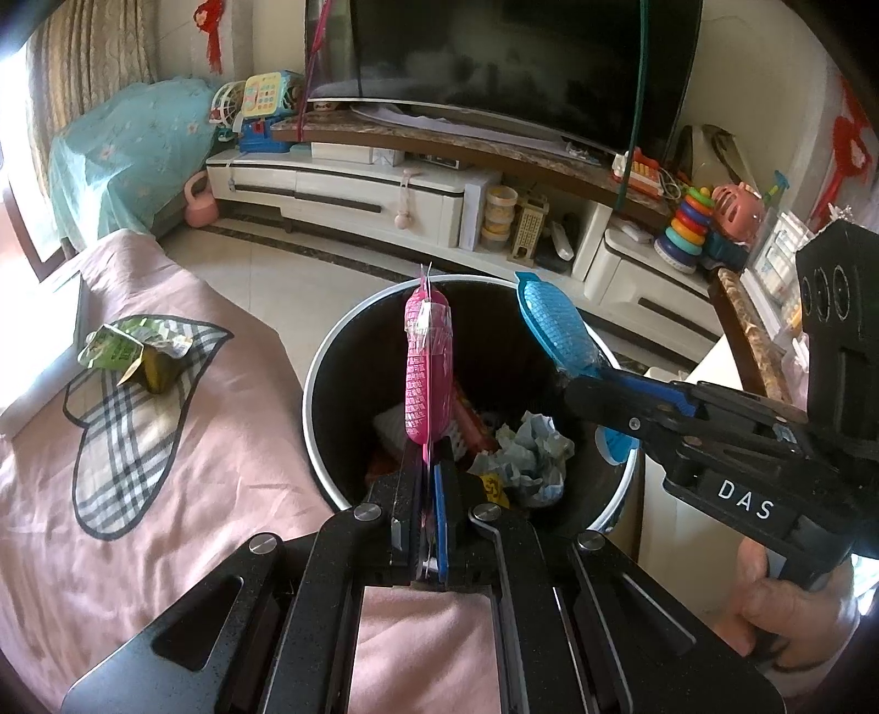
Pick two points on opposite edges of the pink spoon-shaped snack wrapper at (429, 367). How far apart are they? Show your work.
True size ≈ 1.5 cm
Edge pixels: (406, 367), (452, 367)
Apparent size = 452 − 406 = 46 px
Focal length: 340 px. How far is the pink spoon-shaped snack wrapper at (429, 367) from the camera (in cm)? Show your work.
Depth = focal length × true size / apparent size = 340 × 1.5 / 46 = 11.1 cm
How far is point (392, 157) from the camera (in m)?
0.899
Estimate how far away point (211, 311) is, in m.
0.250
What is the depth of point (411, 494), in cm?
8.6
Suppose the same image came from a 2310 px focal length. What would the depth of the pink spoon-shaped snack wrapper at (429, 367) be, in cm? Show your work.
Depth = focal length × true size / apparent size = 2310 × 1.5 / 46 = 75.3 cm
